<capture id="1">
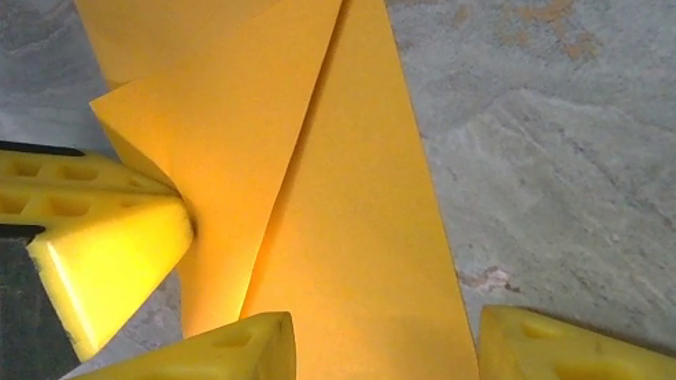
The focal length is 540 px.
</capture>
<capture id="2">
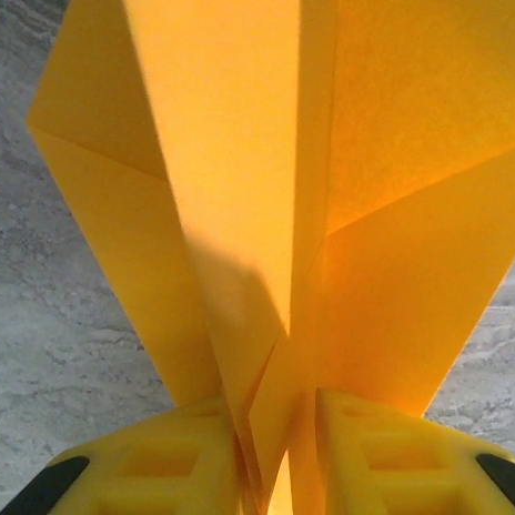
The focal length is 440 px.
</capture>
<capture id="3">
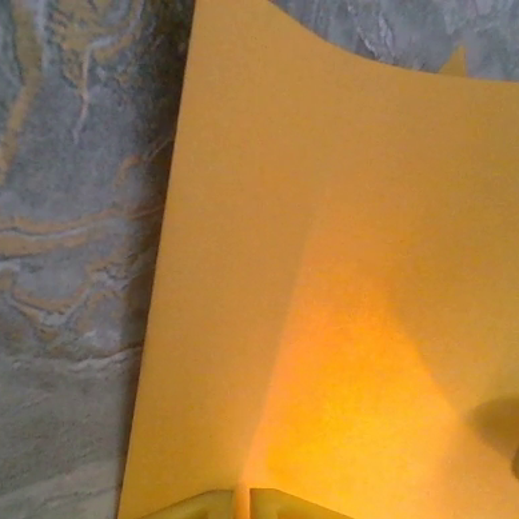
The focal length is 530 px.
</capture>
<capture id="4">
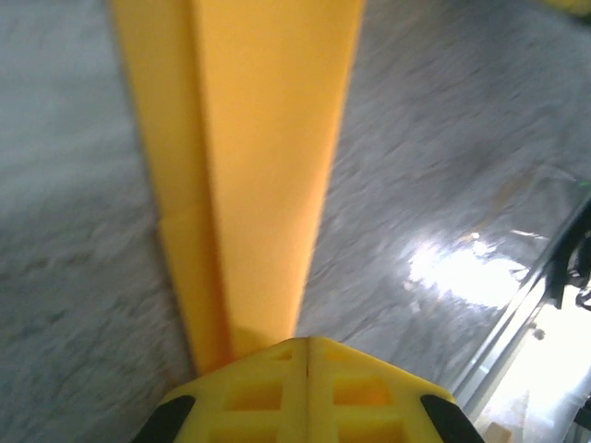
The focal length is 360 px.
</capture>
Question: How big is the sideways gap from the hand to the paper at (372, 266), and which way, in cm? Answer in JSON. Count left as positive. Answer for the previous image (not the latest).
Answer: {"left_cm": -2.3}

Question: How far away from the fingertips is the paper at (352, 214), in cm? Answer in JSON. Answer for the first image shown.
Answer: {"value_cm": 2.7}

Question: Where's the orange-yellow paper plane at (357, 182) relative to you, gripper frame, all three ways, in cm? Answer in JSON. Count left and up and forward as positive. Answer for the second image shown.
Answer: {"left_cm": -1.6, "up_cm": 4.4, "forward_cm": 2.2}

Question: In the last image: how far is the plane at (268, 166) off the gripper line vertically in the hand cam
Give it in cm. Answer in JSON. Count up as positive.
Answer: {"up_cm": 4.7}

